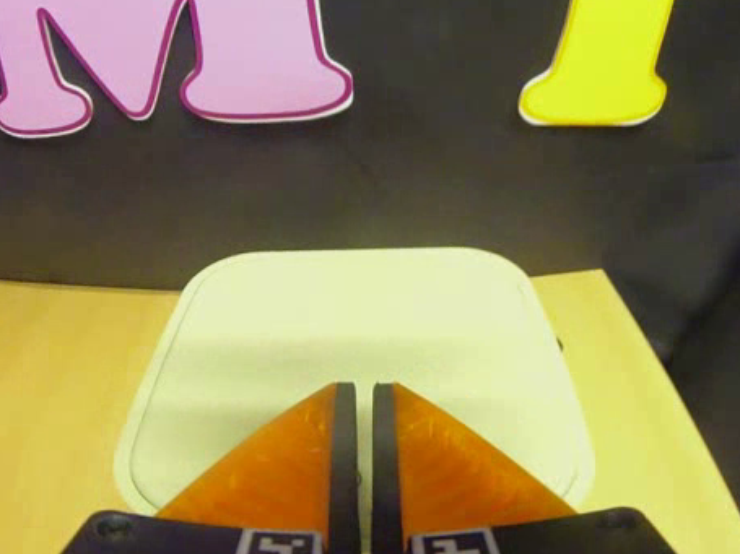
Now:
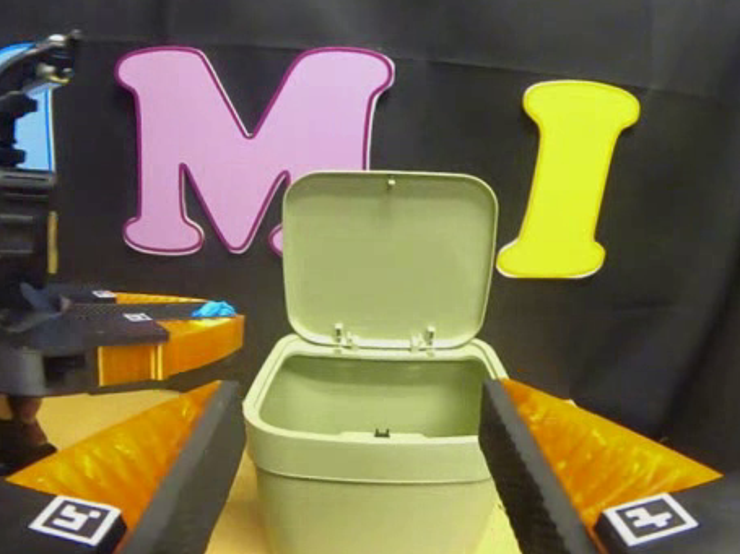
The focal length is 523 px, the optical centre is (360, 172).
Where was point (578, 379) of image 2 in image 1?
[614, 244]
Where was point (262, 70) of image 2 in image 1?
out of view
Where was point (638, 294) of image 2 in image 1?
[698, 146]
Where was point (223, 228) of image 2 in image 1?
[114, 87]
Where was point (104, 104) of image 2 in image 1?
out of view
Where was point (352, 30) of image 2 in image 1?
out of view
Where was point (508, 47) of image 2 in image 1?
out of view
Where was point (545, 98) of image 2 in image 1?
out of view
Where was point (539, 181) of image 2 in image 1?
out of view
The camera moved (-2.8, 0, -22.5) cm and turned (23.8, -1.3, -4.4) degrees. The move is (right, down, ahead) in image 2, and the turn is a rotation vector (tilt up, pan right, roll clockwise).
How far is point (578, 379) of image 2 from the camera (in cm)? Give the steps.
Same point in image 1: (614, 244)
Lens distortion: too large to triangulate
Estimated depth: about 73.2 cm
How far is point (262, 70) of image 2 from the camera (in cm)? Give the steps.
Same point in image 1: out of view, so can't triangulate
Estimated depth: about 60.6 cm
